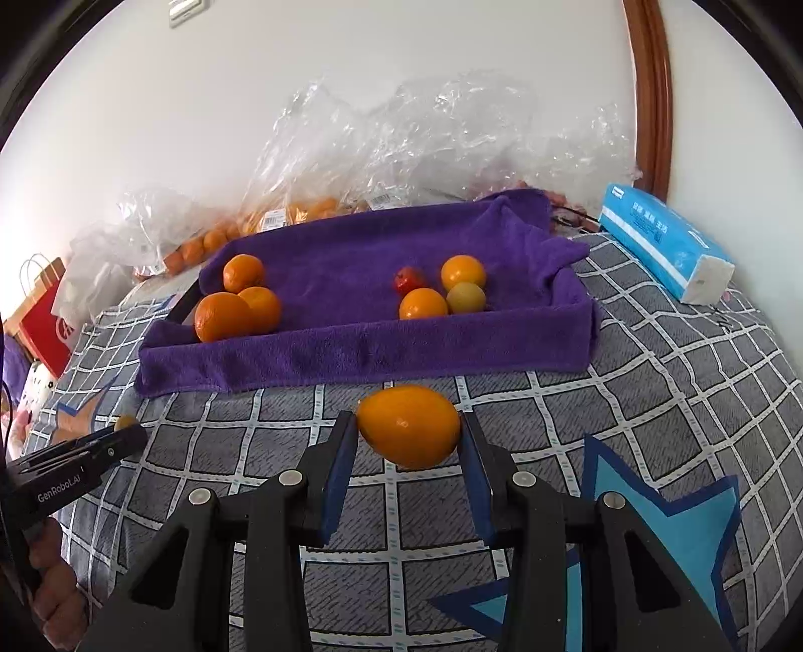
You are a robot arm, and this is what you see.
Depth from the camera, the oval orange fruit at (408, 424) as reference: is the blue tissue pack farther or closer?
Farther
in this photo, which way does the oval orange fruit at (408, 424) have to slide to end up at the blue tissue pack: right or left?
Right
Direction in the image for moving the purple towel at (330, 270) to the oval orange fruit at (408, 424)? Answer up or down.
Down
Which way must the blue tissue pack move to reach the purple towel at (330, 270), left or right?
Left
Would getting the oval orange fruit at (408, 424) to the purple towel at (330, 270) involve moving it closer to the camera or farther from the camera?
Farther
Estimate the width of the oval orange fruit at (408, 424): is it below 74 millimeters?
Yes
